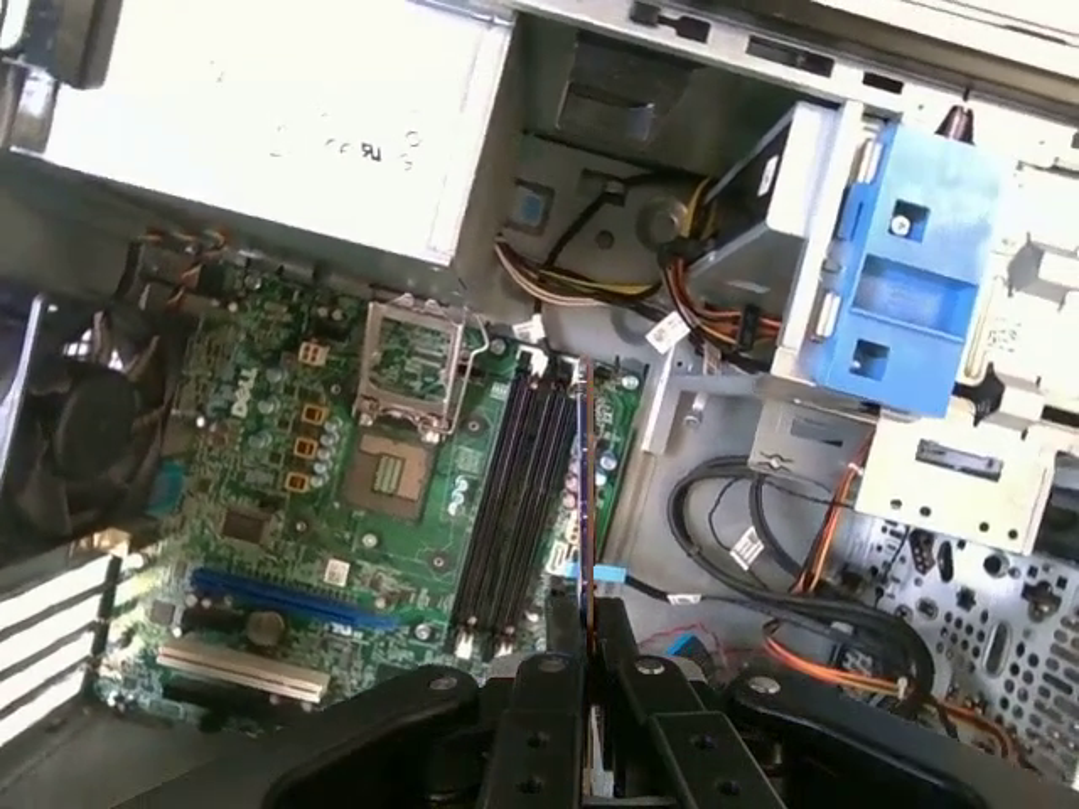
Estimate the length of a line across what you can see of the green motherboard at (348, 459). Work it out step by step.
Actual span ≈ 20.2 cm
Edge pixels: (290, 665), (394, 302)
Span in pixels = √((394 − 290)² + (665 − 302)²) = 378 px
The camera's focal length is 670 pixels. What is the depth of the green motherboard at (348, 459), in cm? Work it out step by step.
Depth = focal length × actual span ÷ span in pixels = 670 × 20.2 ÷ 378 = 35.8 cm
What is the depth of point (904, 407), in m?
0.201
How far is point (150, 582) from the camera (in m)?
0.351
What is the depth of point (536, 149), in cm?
35.5
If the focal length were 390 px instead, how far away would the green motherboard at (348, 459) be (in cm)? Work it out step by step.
Depth = focal length × actual span ÷ span in pixels = 390 × 20.2 ÷ 378 = 20.8 cm
